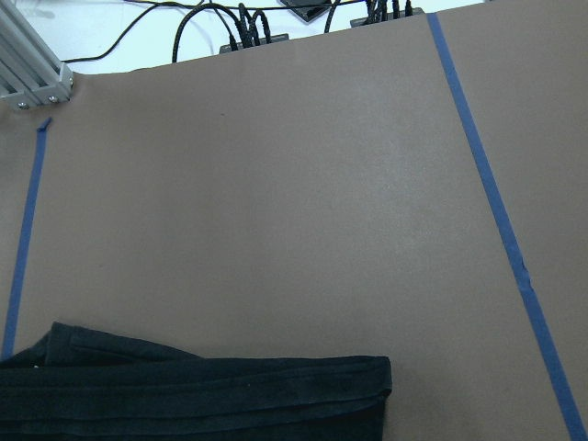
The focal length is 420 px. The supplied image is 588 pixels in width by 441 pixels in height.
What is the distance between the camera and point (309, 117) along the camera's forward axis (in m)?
0.392

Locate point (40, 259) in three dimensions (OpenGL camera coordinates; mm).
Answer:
(-219, -35, -365)

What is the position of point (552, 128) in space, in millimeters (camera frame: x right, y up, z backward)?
(215, 76, -354)

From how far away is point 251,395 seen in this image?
11.58 inches

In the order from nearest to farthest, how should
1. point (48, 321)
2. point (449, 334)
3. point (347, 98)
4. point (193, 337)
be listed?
point (449, 334) → point (193, 337) → point (48, 321) → point (347, 98)

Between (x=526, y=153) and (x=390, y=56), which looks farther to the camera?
(x=390, y=56)

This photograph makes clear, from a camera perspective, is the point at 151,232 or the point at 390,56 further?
the point at 390,56

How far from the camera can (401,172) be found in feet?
1.166

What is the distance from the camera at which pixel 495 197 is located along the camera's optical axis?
0.335m

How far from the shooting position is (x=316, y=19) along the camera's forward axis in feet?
1.925

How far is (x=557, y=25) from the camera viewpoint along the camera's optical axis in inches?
15.71

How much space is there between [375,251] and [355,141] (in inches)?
4.08

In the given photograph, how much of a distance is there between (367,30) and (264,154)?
0.172 meters

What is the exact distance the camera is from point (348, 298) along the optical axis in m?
0.317

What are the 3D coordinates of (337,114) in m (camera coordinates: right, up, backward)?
(0.039, 0.096, -0.389)

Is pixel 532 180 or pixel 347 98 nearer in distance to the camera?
pixel 532 180

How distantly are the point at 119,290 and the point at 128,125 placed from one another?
6.58 inches

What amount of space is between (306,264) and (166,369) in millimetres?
128

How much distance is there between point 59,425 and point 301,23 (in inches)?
21.18

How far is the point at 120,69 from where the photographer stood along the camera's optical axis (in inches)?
23.80

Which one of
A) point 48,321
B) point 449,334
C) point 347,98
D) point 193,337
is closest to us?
point 449,334

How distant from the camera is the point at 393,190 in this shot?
34.9cm
